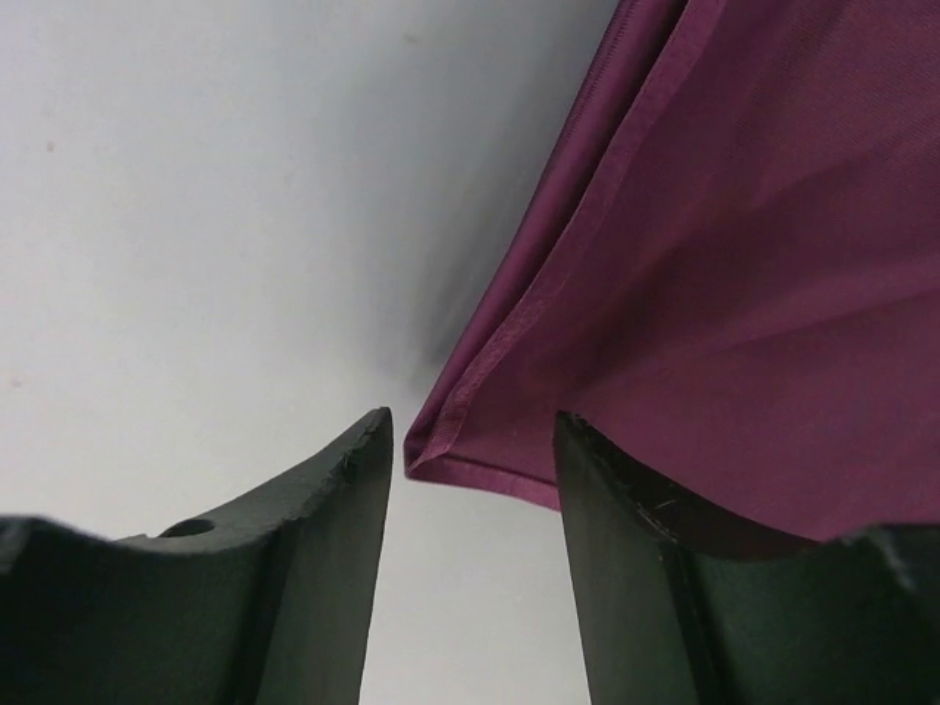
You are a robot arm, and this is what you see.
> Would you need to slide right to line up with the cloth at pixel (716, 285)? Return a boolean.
true
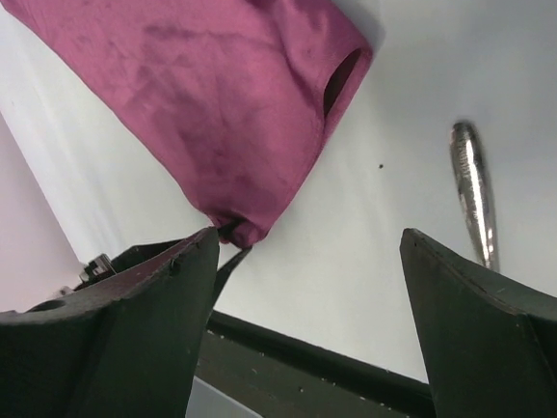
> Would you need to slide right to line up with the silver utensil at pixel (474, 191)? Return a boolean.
true
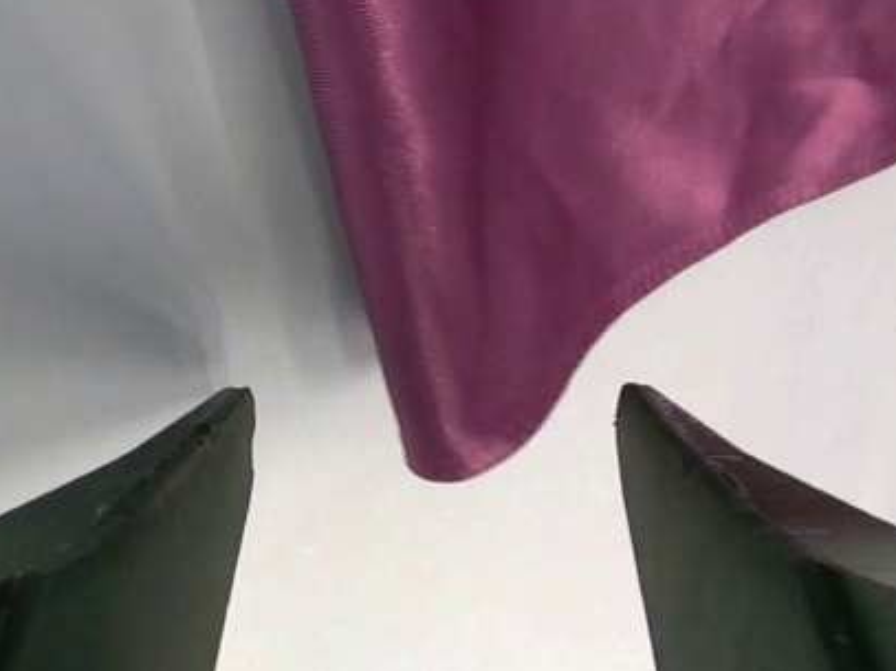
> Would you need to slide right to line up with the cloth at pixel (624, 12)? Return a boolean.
true
